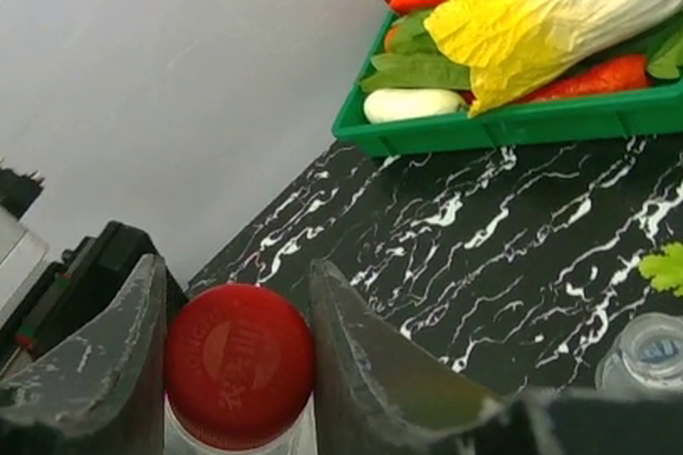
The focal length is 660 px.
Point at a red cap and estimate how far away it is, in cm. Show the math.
Location: (240, 343)
Edges: (239, 284), (239, 449)
Span in pixels = 449 - 284 = 165 px
Actual span ~ 3.0 cm
Depth = focal length * actual span / span in pixels = 660 * 3.0 / 165 = 12.0 cm
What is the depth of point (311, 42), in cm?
84.1
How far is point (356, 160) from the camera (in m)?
0.81
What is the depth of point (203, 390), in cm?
11.8
